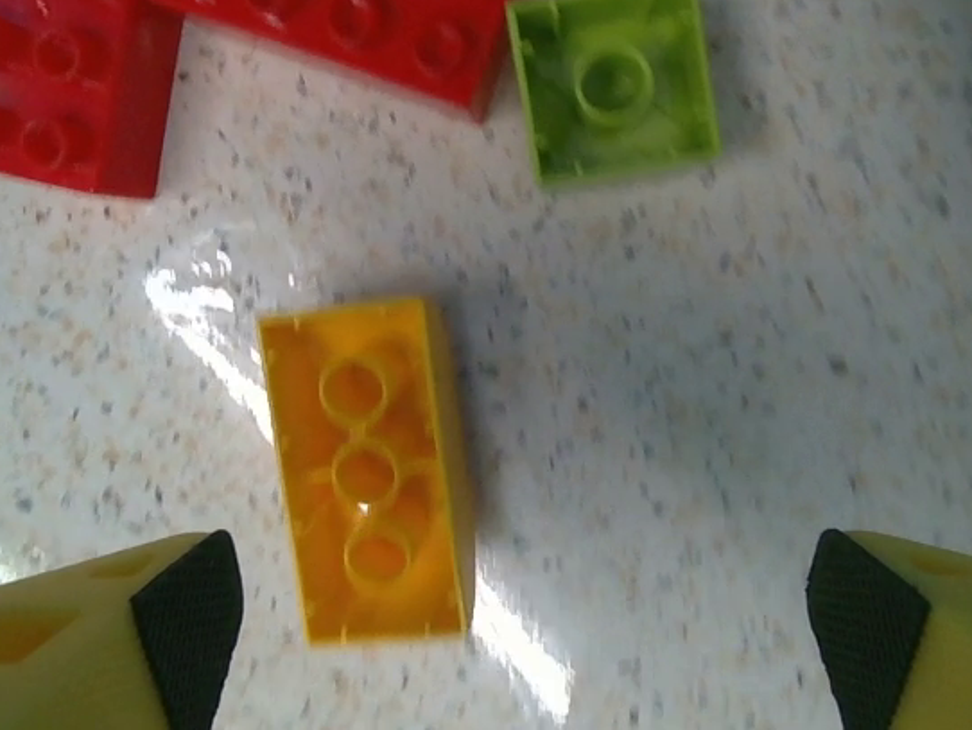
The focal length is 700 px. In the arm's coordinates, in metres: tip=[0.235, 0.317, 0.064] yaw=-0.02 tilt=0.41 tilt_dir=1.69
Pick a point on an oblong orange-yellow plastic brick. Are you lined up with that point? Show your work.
Oblong orange-yellow plastic brick: pixel (368, 469)
Where the gripper would land: (539, 457)
Offset right in the picture: about -0.031 m
Offset up in the picture: about 0.002 m
Picture right, in the arm's axes = (cos(yaw), sin(yaw)) = (cos(-0.02), sin(-0.02)) = (1.000, -0.020)
Picture up, in the arm's axes = (-sin(yaw), cos(yaw)) = (0.020, 1.000)
Move = offset right * picture right + offset up * picture up = -0.031 * (1.000, -0.020) + 0.002 * (0.020, 1.000) = (-0.031, 0.003) m
New position = tip + move = (0.235, 0.317) + (-0.031, 0.003) = (0.204, 0.320) m
Length of the move = sqrt((-0.031)^2 + 0.003^2) = 0.031 m
Lined up (within 0.02 m)? 0.031 >= 0.02, so no
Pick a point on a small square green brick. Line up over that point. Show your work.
Small square green brick: pixel (612, 76)
Where the gripper would land: (539, 457)
Offset right in the picture: about 0.015 m
Offset up in the picture: about 0.072 m
Picture right, in the arm's axes = (cos(yaw), sin(yaw)) = (cos(-0.02), sin(-0.02)) = (1.000, -0.020)
Picture up, in the arm's axes = (-sin(yaw), cos(yaw)) = (0.020, 1.000)
Move = offset right * picture right + offset up * picture up = 0.015 * (1.000, -0.020) + 0.072 * (0.020, 1.000) = (0.016, 0.072) m
New position = tip + move = (0.235, 0.317) + (0.016, 0.072) = (0.251, 0.389) m
Length of the move = sqrt(0.016^2 + 0.072^2) = 0.074 m
Lined up before moving (within 0.02 m)? 0.074 >= 0.02, so no
